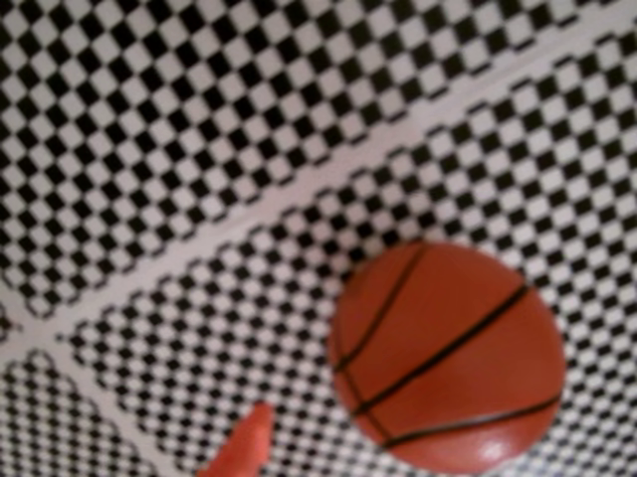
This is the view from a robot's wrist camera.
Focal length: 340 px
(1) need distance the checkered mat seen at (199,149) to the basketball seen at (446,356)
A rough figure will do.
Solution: 9 centimeters
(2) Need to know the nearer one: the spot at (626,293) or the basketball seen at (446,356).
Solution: The basketball seen at (446,356)
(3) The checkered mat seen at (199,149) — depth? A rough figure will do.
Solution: 11 centimeters
